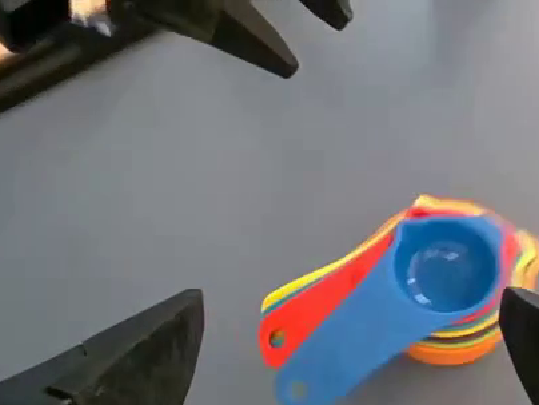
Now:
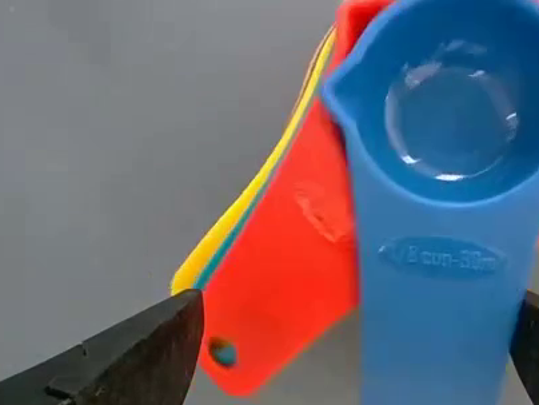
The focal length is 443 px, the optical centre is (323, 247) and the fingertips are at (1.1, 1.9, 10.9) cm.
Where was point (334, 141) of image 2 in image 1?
[386, 246]
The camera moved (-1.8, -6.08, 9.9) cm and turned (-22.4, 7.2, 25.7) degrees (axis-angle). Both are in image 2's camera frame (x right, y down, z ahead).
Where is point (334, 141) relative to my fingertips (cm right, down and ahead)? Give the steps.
In image 1: (386, 246)
Lens distortion: small
Corrected for the turn = (386, 246) rotated by (22.4, -7.2, -25.7) degrees = (286, 52)
Shift in y = 52 - 141 = -89 px
Pixels from centre = 52 - 247 = -195 px
Depth = (focal length * move down - pixels from centre * move ahead) / shift = (443 * (-6.08) - (-195) * 9.9) / (-89) = (-2693.44 - (-1930.5)) / (-89) = -762.94 / (-89) = 8.6 cm
Right of the camera = (x - centre x) * depth / focal length = (334 - 323) * 8.6 / 443 = 0.2 cm
Down from the camera = (y - centre y) * depth / focal length = (141 - 247) * 8.6 / 443 = -2.1 cm
Offset = (right, down, depth) - fingertips = (0.2, -2.1, 8.6) - (1.1, 1.9, 10.9) = (-0.9, -4.0, -2.3) cm
If I closed now, would that point be between the fingertips? no
